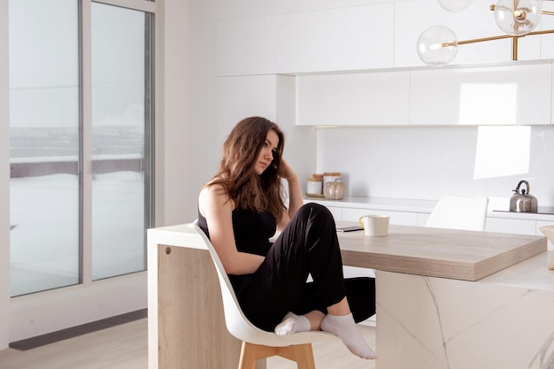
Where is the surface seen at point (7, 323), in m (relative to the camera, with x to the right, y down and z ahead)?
(-1.58, 0.82, 4.23)

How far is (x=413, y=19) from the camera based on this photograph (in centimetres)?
460

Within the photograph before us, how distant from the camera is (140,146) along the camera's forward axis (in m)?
5.25

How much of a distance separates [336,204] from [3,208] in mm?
2132

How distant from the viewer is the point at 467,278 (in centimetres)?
241

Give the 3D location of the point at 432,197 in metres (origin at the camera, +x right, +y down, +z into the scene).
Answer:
(1.10, 0.09, 5.09)

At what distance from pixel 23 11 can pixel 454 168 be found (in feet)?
9.82

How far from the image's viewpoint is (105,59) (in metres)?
4.94

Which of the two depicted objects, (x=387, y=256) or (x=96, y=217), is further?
(x=96, y=217)

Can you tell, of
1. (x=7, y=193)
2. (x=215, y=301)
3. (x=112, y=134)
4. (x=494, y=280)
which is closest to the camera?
(x=494, y=280)

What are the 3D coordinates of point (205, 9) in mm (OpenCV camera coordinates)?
(-548, -1347, 5535)

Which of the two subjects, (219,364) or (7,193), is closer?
(219,364)

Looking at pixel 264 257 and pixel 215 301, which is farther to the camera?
pixel 215 301

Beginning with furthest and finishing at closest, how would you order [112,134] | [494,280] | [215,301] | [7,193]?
[112,134], [7,193], [215,301], [494,280]

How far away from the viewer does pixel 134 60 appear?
5.18 m

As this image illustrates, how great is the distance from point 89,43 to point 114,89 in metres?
0.39

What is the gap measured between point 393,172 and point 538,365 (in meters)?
3.05

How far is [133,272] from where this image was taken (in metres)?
5.22

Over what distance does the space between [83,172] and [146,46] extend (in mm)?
1110

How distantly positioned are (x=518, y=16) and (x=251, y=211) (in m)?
1.20

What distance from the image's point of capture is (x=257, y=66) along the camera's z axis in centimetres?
525

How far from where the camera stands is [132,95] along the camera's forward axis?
5.18 metres

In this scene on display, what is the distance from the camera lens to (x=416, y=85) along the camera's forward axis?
475 cm
